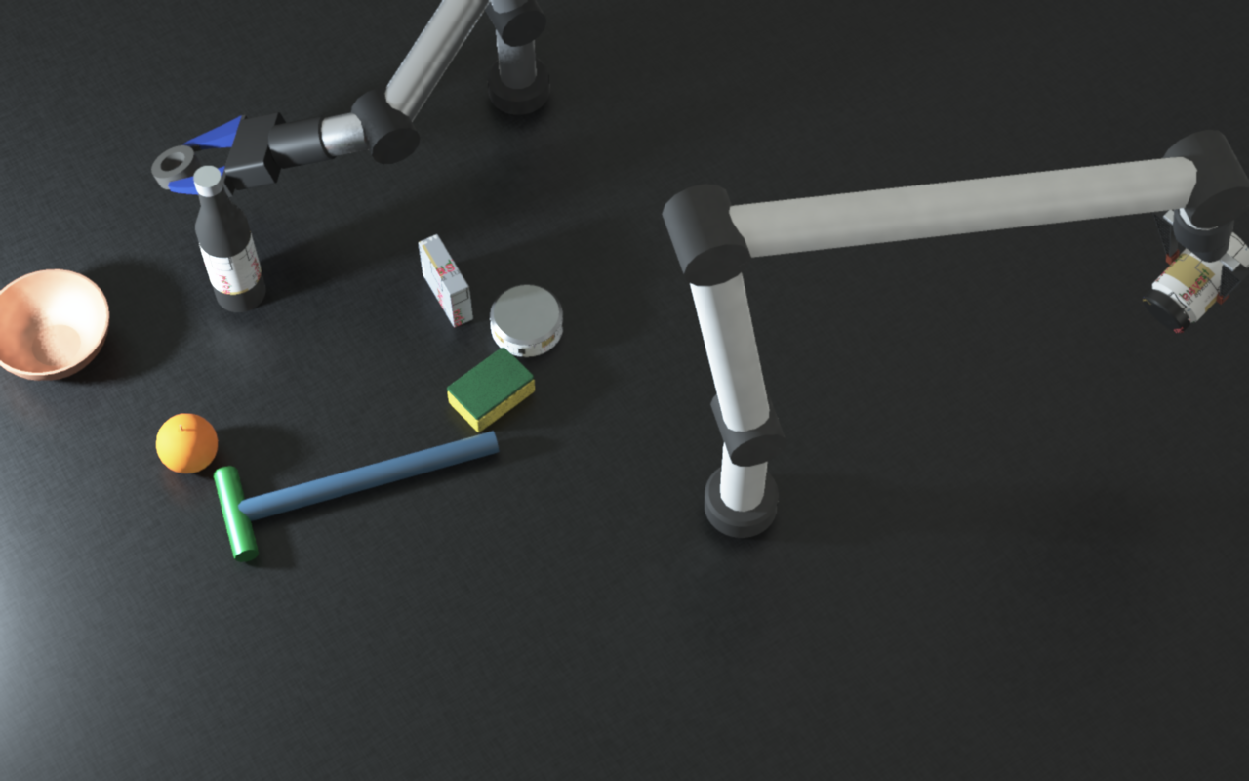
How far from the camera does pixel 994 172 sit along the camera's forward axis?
258.9cm

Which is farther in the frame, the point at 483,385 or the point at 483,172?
the point at 483,172

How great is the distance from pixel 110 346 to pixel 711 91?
0.815 metres

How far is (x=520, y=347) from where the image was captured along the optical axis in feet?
7.973

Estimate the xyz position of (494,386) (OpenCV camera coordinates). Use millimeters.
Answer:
(-150, -5, 2394)

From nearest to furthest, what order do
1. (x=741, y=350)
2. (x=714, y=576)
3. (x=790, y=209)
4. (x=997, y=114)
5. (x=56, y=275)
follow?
1. (x=790, y=209)
2. (x=741, y=350)
3. (x=714, y=576)
4. (x=56, y=275)
5. (x=997, y=114)

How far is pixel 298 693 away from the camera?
2238 mm

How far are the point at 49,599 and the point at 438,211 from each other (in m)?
0.663

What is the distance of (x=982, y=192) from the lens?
1.879m

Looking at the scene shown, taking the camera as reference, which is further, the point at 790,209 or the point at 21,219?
the point at 21,219

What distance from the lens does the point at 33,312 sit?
2.471 meters

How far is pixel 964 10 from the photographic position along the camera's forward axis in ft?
8.934

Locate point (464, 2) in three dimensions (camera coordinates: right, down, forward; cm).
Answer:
(-18.4, -44.6, 239.4)

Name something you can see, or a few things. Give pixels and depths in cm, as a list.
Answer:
- jar [1189, 287]: 216.5 cm
- bowl [51, 324]: 247.4 cm

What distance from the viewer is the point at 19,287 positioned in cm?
245.1

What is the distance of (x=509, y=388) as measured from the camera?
239.3 centimetres

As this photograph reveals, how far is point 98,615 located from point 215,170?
507mm

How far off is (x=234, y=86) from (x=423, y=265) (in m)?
0.393
